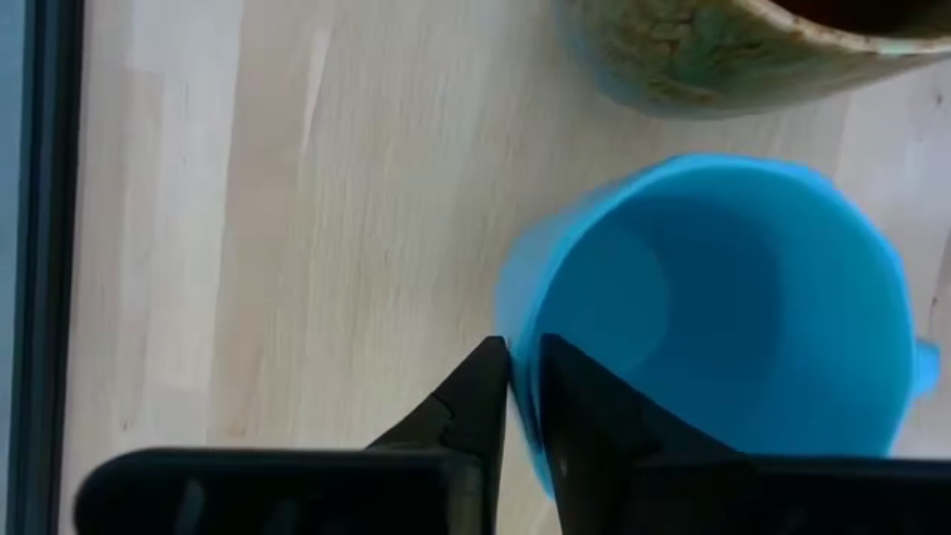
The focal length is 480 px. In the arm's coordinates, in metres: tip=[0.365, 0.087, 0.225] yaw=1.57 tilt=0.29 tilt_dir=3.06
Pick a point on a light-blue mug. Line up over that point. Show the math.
Light-blue mug: pixel (715, 275)
Where the gripper would land: (488, 282)
Error right in the picture ≈ 0.069 m
Error up in the picture ≈ 0.015 m
Picture right, in the arm's axes = (cos(yaw), sin(yaw)) = (cos(1.57), sin(1.57)) = (0.001, 1.000)
Picture up, in the arm's axes = (-sin(yaw), cos(yaw)) = (-1.000, 0.001)
Move = error right × picture right + error up × picture up = 0.069 × (0.001, 1.000) + 0.015 × (-1.000, 0.001) = (-0.015, 0.069) m
Target = tip + move = (0.365, 0.087) + (-0.015, 0.069) = (0.350, 0.156) m
Length of the move = √((-0.015)² + 0.069²) = 0.071 m
Lined up before the move (within 0.02 m)? 0.071 ≥ 0.02, so no
